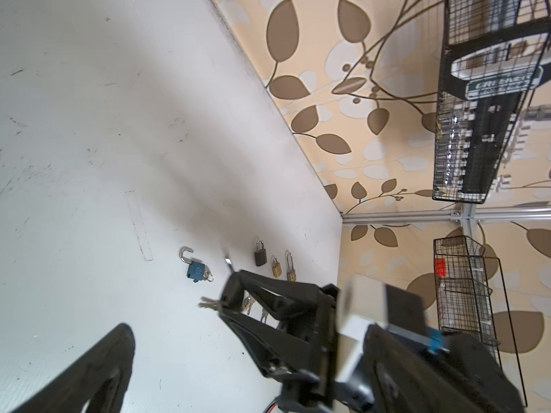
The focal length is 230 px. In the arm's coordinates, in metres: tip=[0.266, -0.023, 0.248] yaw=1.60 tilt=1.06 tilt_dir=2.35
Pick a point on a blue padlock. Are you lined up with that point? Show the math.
Blue padlock: at (199, 273)
Where the gripper would land if lowered straight down: (61, 286)
Gap right in the picture ≈ 0.169 m
Gap up in the picture ≈ 0.001 m
Picture right, in the arm's axes = (cos(yaw), sin(yaw)) = (cos(1.60), sin(1.60)) = (-0.029, 1.000)
Picture up, in the arm's axes = (-sin(yaw), cos(yaw)) = (-1.000, -0.029)
Move = gap right * picture right + gap up * picture up = 0.169 * (-0.029, 1.000) + 0.001 * (-1.000, -0.029) = (-0.006, 0.169) m
Target = tip + move = (0.266, -0.023) + (-0.006, 0.169) = (0.260, 0.146) m
Length of the move = sqrt((-0.006)^2 + 0.169^2) = 0.169 m
Lined up (within 0.02 m)? 0.169 >= 0.02, so no
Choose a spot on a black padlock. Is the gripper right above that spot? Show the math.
Black padlock: at (261, 253)
Where the gripper would land if lowered straight down: (61, 286)
Gap right in the picture ≈ 0.337 m
Gap up in the picture ≈ 0.028 m
Picture right, in the arm's axes = (cos(yaw), sin(yaw)) = (cos(1.60), sin(1.60)) = (-0.029, 1.000)
Picture up, in the arm's axes = (-sin(yaw), cos(yaw)) = (-1.000, -0.029)
Move = gap right * picture right + gap up * picture up = 0.337 * (-0.029, 1.000) + 0.028 * (-1.000, -0.029) = (-0.038, 0.336) m
Target = tip + move = (0.266, -0.023) + (-0.038, 0.336) = (0.228, 0.313) m
Length of the move = sqrt((-0.038)^2 + 0.336^2) = 0.338 m
Lined up (within 0.02 m)? 0.338 >= 0.02, so no
